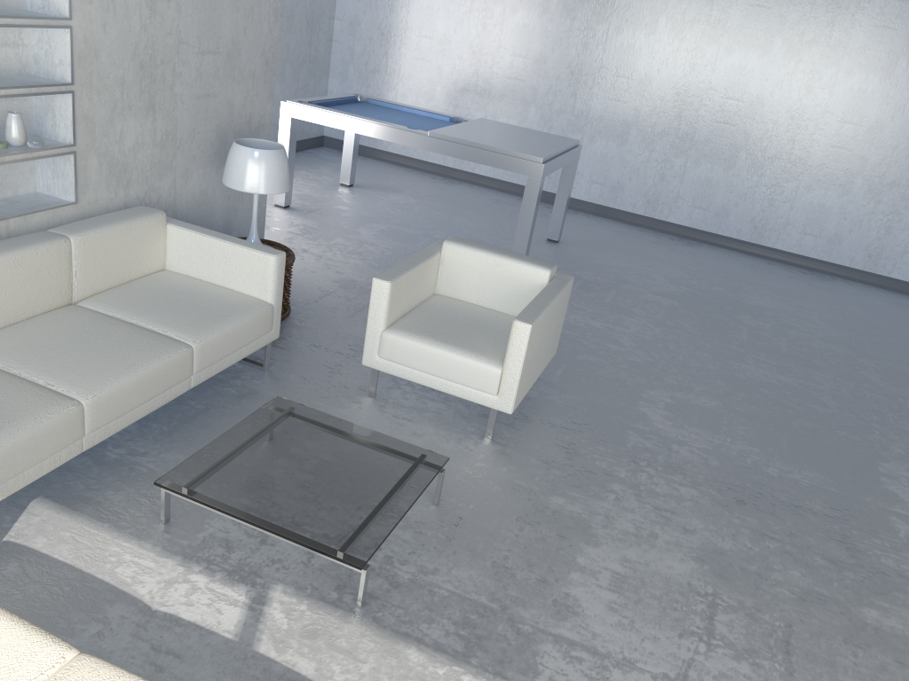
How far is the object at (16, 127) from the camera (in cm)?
318.2
